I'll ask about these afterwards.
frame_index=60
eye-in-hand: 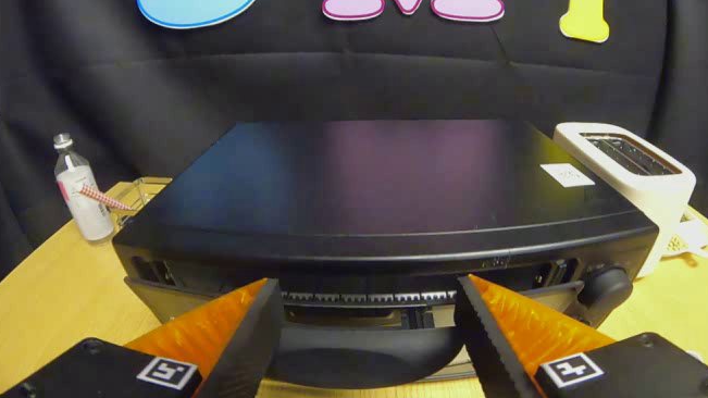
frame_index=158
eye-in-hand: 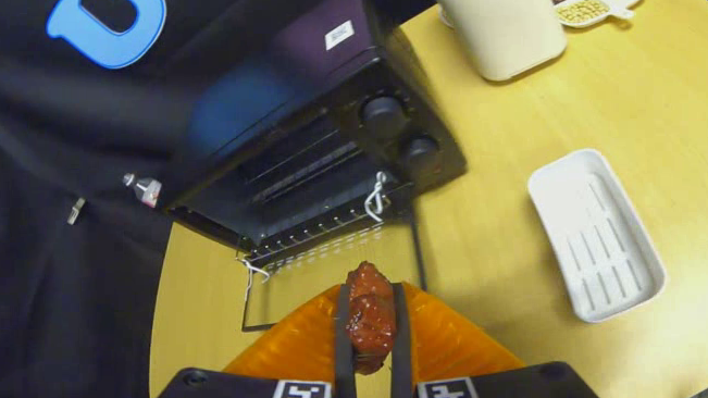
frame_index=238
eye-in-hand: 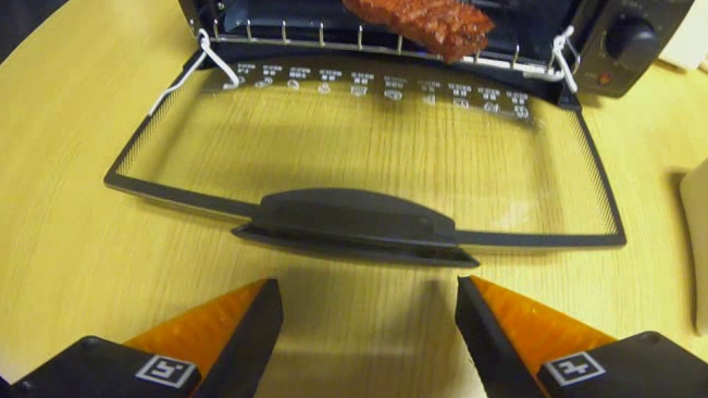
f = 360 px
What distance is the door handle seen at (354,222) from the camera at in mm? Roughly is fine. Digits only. 151
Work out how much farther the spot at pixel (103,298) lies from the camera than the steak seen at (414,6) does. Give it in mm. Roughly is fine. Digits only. 26
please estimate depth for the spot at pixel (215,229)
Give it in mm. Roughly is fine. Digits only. 189
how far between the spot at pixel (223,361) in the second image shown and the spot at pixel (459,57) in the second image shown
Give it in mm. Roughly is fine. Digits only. 634
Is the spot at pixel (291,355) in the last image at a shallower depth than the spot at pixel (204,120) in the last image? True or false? true
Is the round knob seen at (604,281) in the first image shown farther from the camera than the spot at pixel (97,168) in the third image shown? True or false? false
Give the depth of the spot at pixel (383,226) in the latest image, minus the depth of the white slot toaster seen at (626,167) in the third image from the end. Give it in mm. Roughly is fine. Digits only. -159
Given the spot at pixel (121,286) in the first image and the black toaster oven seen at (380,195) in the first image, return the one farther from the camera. spot at pixel (121,286) in the first image
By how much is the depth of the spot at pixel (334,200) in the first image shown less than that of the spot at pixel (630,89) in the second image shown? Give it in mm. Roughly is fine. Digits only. 60
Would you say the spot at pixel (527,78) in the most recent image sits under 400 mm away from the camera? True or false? true
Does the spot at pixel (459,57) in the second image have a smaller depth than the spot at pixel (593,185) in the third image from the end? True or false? false
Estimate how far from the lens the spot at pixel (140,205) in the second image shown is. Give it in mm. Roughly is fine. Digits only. 1000
